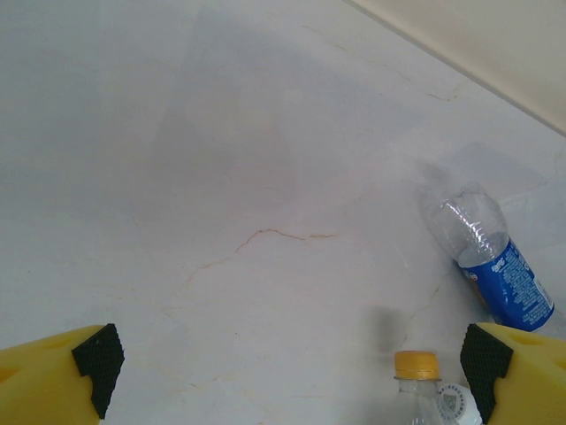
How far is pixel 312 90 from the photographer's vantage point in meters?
0.329

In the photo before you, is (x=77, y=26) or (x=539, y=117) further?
(x=539, y=117)

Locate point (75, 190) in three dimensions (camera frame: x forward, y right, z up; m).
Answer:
(0.213, -0.128, 0.013)

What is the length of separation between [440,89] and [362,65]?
0.126 metres

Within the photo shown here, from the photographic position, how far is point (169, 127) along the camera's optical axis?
0.831ft

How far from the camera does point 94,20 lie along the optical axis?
25.0 centimetres

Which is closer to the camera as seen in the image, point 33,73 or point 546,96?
point 33,73

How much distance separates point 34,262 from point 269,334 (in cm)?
15.1

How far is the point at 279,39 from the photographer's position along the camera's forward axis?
329mm

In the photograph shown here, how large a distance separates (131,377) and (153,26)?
25.3cm

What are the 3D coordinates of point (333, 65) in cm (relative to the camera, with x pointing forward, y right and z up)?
(35.3, 5.1, 14.9)

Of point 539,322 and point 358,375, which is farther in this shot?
point 539,322

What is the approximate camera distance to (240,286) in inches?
9.61

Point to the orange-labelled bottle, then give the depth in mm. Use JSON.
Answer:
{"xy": [416, 365], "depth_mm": 241}

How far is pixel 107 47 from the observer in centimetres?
24.9

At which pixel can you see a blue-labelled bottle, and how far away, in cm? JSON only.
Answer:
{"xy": [491, 257], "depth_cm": 30.7}

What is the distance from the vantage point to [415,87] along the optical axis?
407mm

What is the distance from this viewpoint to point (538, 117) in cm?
55.7

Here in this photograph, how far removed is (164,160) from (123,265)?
7.7cm
